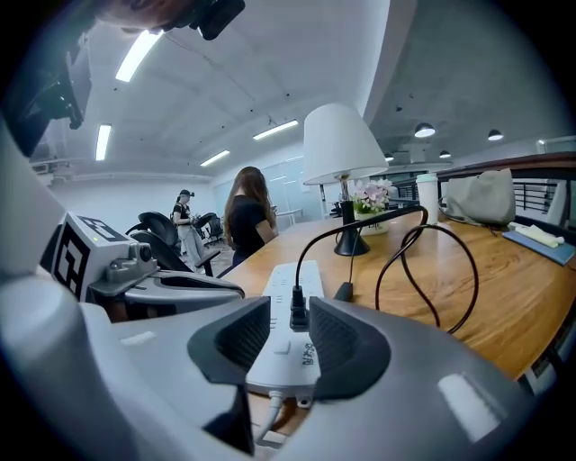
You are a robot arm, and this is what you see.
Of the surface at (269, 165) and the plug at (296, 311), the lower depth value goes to the plug at (296, 311).
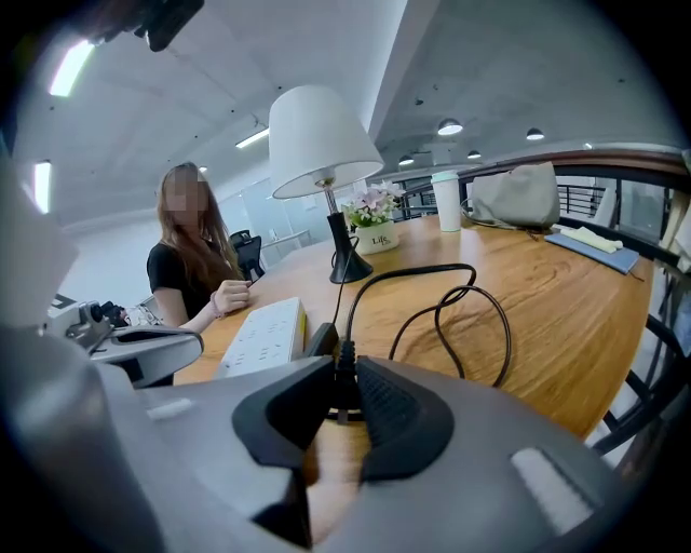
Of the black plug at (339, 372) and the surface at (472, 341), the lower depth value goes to the black plug at (339, 372).
